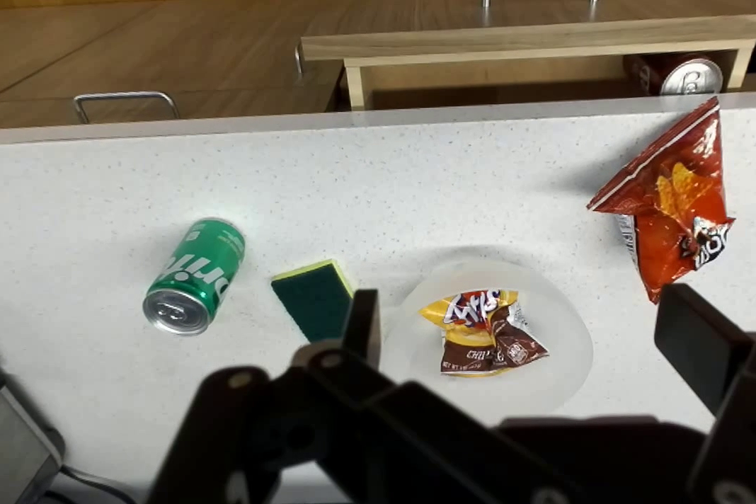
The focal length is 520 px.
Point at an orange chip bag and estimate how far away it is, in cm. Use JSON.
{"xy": [678, 204], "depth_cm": 41.6}
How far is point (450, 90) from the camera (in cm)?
57.7
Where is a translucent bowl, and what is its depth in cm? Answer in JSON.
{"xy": [565, 360], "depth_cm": 52.1}
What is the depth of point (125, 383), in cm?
64.3
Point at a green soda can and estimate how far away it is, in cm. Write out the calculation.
Location: (197, 275)
Endpoints: (163, 330), (234, 226)
Apparent span = sqrt((234 - 163)^2 + (330 - 226)^2) = 126 px
True span ≈ 11.1 cm
Distance from the camera = focal length * true span / apparent span = 520 * 11.1 / 126 = 45.8 cm
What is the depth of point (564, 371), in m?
0.523
